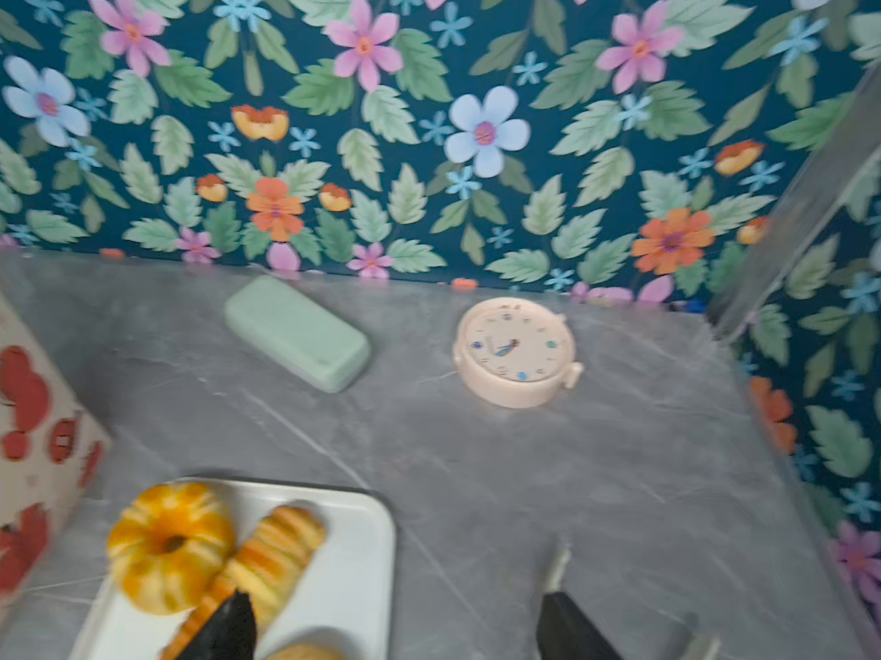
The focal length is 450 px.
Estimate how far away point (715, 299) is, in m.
0.597
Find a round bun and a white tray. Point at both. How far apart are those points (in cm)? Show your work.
Round bun: at (171, 542), depth ≈ 35.0 cm
White tray: at (337, 609), depth ≈ 35.1 cm
Difference in the image plane ≈ 13.8 cm
Depth difference = 35.1 - 35.0 = 0.1 cm
Straight-line distance = √(difference in the image plane² + depth difference²) = √(13.8² + 0.1²) = 13.8 cm
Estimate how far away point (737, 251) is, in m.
0.551
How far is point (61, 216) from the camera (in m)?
0.620
